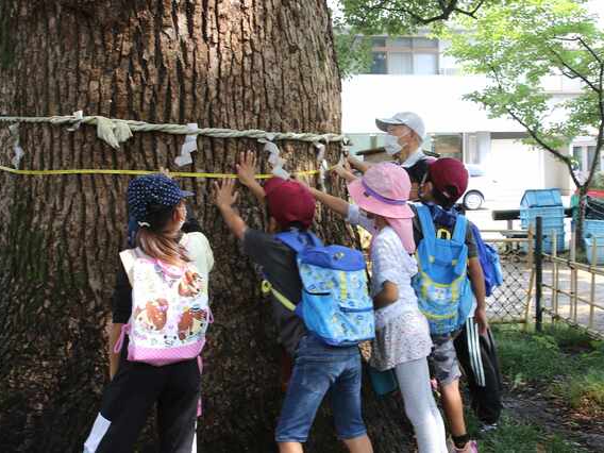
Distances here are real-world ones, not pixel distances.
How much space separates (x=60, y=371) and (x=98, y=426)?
52 centimetres

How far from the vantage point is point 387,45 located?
28578mm

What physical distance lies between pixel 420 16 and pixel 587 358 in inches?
248

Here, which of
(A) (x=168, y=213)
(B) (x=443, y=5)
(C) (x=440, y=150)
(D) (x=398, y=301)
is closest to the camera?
(A) (x=168, y=213)

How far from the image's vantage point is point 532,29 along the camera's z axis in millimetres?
12648

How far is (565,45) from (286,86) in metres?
10.9

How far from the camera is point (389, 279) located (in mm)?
3067

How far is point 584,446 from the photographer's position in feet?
13.6

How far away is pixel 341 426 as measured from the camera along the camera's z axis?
298cm

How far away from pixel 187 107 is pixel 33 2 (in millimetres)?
839

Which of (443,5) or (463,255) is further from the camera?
(443,5)

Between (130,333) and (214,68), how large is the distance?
126 centimetres

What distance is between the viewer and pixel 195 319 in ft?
8.83

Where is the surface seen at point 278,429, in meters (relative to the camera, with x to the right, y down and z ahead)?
(-0.10, 0.82, 2.87)

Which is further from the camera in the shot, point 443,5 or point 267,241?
point 443,5

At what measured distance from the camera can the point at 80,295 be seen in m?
3.10

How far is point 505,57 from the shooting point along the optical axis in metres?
13.6

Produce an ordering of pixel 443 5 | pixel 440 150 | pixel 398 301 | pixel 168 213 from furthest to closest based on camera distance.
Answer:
pixel 440 150
pixel 443 5
pixel 398 301
pixel 168 213

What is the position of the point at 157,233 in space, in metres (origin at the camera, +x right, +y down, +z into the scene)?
(-0.54, 0.03, 2.67)

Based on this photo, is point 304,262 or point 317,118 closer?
point 304,262

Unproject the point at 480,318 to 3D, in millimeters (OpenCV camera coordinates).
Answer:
(965, 498, 3810)

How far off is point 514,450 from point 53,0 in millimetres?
3216

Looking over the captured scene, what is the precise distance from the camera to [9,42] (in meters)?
3.30
